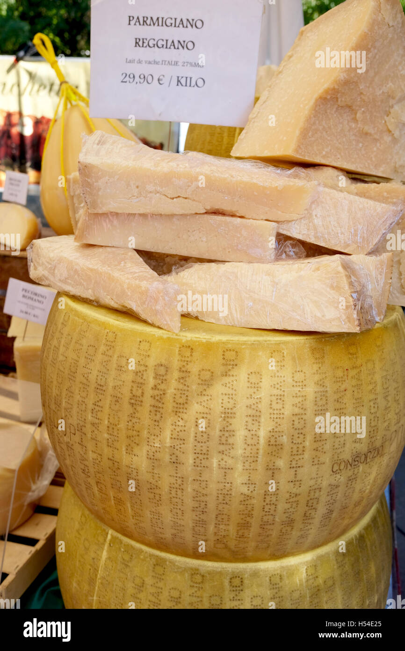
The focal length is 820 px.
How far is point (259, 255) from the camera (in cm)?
94.9
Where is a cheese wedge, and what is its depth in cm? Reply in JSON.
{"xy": [186, 182], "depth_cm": 92.6}
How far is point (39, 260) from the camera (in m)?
1.023
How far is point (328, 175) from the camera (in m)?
0.984
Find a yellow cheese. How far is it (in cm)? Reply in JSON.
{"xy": [220, 582], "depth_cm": 95.9}
